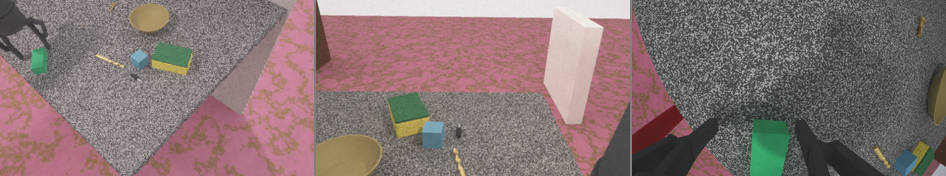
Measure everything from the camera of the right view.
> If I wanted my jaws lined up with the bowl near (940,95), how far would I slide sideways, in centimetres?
39.1 to the right
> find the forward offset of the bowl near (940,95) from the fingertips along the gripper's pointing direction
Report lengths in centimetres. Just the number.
4.9
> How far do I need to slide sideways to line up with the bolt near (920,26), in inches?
10.0 to the right
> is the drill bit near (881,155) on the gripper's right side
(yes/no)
Yes.
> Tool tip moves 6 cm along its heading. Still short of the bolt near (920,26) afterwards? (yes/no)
No.
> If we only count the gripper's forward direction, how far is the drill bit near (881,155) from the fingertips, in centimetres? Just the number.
2.9
